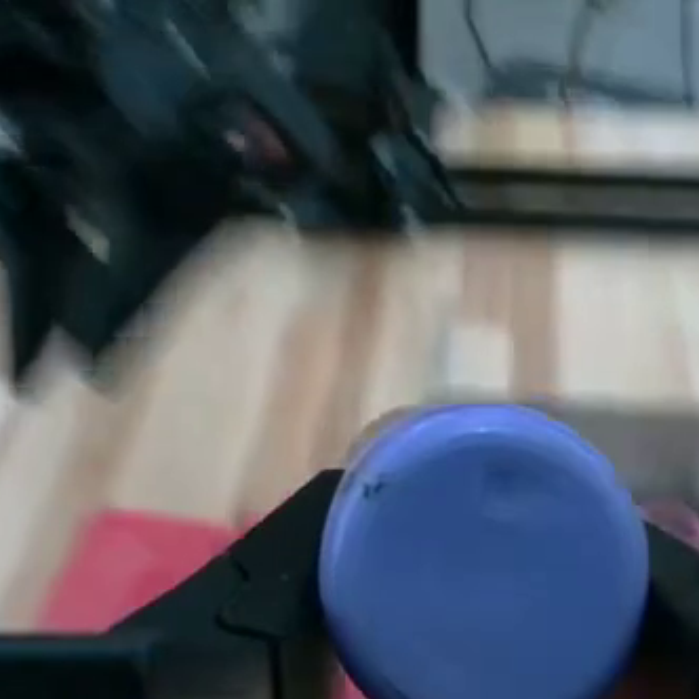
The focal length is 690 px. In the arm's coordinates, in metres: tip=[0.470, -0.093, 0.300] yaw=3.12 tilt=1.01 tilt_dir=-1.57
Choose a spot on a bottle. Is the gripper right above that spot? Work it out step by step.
Bottle: at (483, 567)
Where the gripper would land: below the picture
Gap right in the picture ≈ 0.002 m
Gap up in the picture ≈ -0.024 m, after correcting for the viewing angle (in raw pixels, the point is above the landing spot)
Picture right, in the arm's axes = (cos(yaw), sin(yaw)) = (cos(3.12), sin(3.12)) = (-1.000, 0.022)
Picture up, in the arm's axes = (-sin(yaw), cos(yaw)) = (-0.022, -1.000)
Move = gap right × picture right + gap up × picture up = 0.002 × (-1.000, 0.022) + (-0.024) × (-0.022, -1.000) = (-0.001, 0.024) m
Target = tip + move = (0.470, -0.093) + (-0.001, 0.024) = (0.469, -0.069) m
Length of the move = √((-0.001)² + 0.024²) = 0.024 m
Lined up (within 0.02 m)? 0.024 ≥ 0.02, so no
